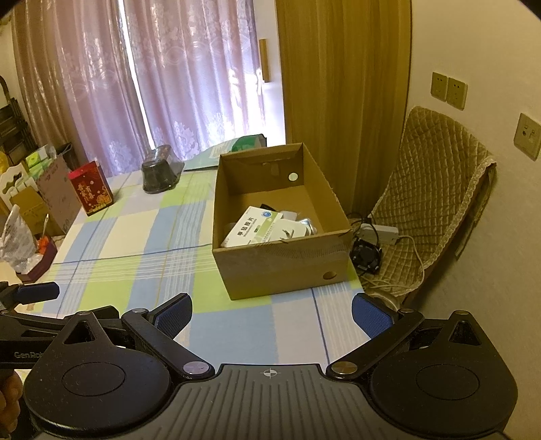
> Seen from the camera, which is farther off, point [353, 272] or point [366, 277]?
point [366, 277]
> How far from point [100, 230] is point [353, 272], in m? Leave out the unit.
0.689
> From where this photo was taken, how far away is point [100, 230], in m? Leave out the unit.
0.632
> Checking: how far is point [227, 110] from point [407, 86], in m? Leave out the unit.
1.145
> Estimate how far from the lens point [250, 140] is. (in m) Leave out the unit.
0.766
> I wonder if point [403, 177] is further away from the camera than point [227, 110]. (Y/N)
N
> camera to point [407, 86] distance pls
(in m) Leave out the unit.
0.748
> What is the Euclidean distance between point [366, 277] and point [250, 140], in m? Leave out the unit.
0.604
